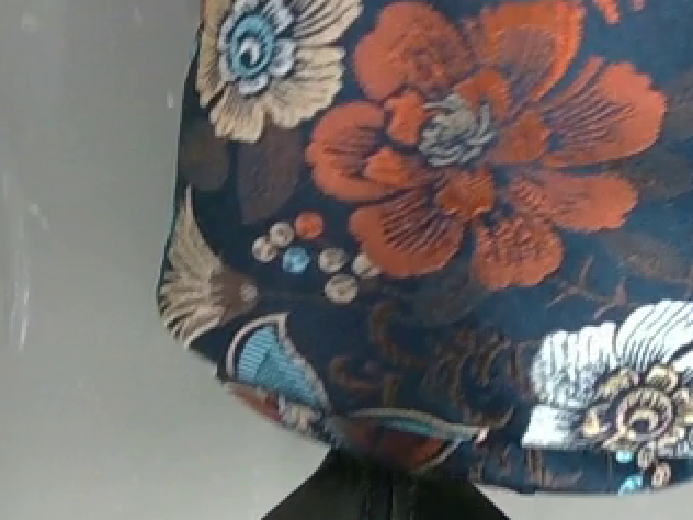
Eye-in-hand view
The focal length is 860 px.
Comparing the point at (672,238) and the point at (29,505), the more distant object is the point at (29,505).
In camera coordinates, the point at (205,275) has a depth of 99 mm.
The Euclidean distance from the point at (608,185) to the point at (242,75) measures 41 mm.
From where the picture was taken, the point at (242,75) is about 94 mm away.
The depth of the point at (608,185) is 89 mm.
